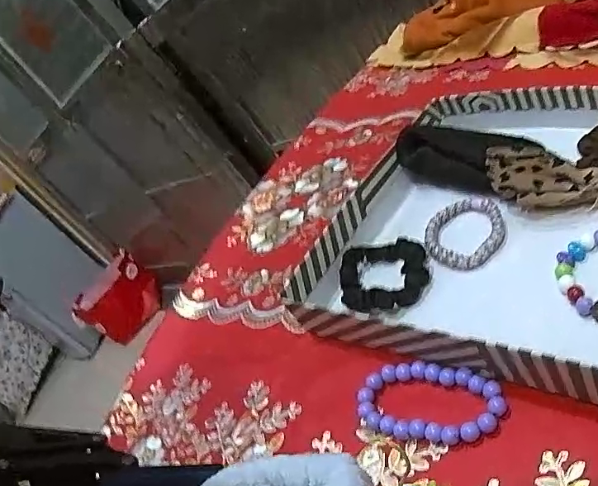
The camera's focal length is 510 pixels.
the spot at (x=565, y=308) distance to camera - 0.237 m
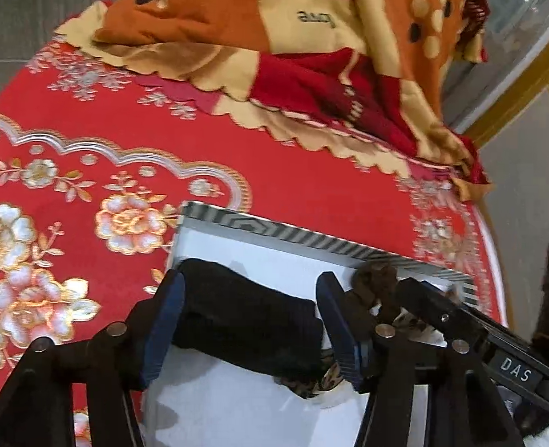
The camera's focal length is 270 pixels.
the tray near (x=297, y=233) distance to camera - 0.186 m
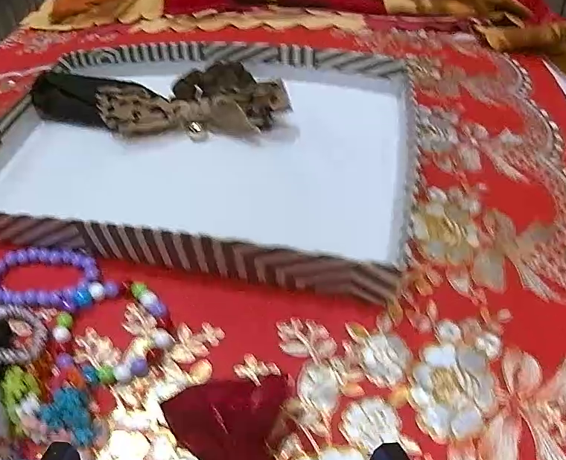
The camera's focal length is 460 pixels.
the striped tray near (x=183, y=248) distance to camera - 0.245 m
